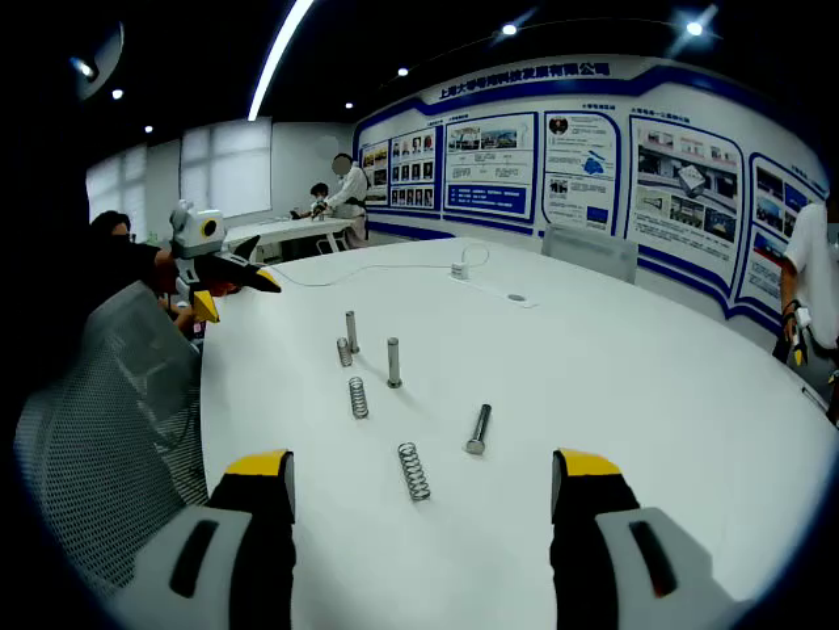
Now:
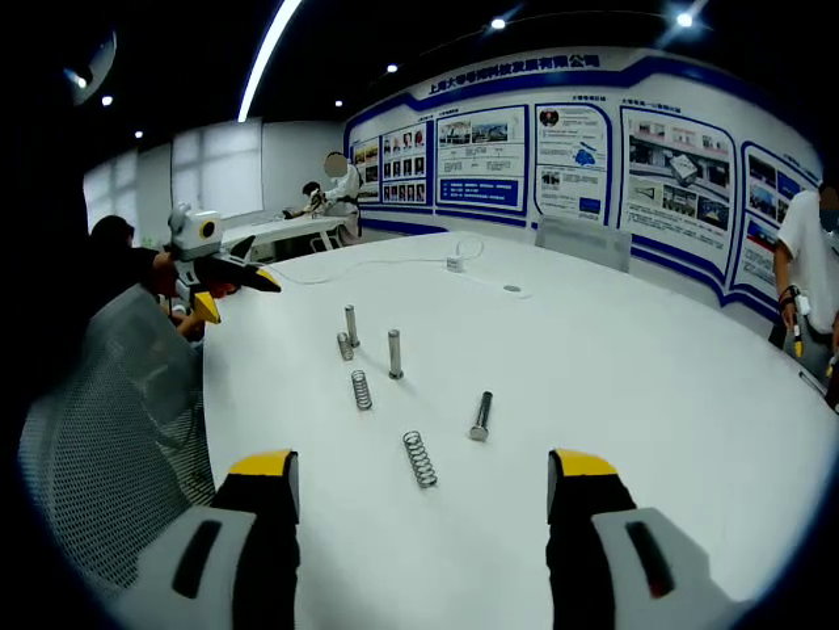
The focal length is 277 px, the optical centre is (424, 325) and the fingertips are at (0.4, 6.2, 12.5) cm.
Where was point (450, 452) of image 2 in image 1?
[445, 465]
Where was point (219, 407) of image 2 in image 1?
[216, 407]
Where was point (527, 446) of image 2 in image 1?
[525, 458]
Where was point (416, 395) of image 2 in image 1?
[413, 405]
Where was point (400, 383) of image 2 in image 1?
[398, 392]
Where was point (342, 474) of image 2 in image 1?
[336, 481]
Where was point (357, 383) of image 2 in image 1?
[354, 391]
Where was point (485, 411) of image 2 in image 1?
[483, 424]
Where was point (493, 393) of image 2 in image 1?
[492, 406]
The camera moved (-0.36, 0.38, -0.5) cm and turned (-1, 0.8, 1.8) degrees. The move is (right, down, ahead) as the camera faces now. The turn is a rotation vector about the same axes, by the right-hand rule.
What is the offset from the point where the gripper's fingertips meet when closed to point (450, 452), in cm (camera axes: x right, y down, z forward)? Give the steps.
Match in image 1: (445, 465)
Lens distortion: small
Corrected for the turn = (445, 465) rotated by (1, -0.8, -1.8) degrees = (445, 458)
Parallax in y = 458 - 452 = 6 px, too small to triangulate
Estimated depth ≈ 22.0 cm
Right of the camera ≈ 2.3 cm
Down from the camera ≈ 10.8 cm
From the fingertips = (right, down, depth) - fingertips = (2.3, 10.8, 22.0) - (0.4, 6.2, 12.5) = (1.9, 4.6, 9.5) cm
Between the fingers? no
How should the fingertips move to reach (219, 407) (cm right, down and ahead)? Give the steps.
Match in image 1: (216, 407)
Lens distortion: too large to triangulate
Estimated depth ≈ 24.5 cm
Right of the camera ≈ -23.5 cm
Down from the camera ≈ 9.4 cm
From the fingertips = (right, down, depth) - fingertips = (-23.5, 9.4, 24.5) - (0.4, 6.2, 12.5) = (-23.9, 3.2, 12.0) cm
Between the fingers? no
